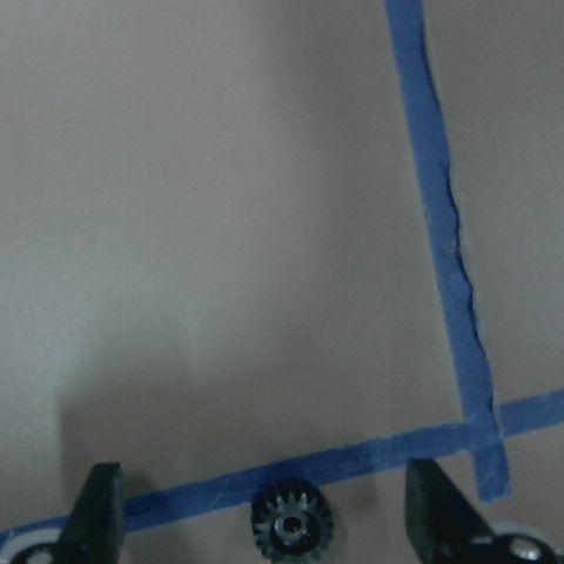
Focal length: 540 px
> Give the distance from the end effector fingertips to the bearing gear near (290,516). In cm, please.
My estimate: 1.4 centimetres.
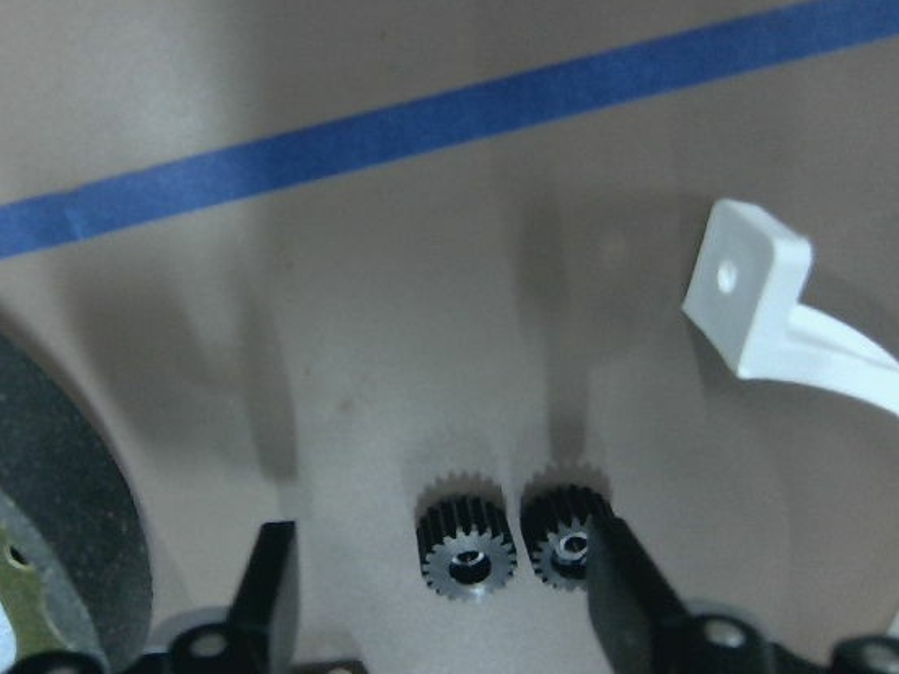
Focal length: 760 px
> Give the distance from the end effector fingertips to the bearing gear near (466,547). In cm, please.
My estimate: 0.8 centimetres.
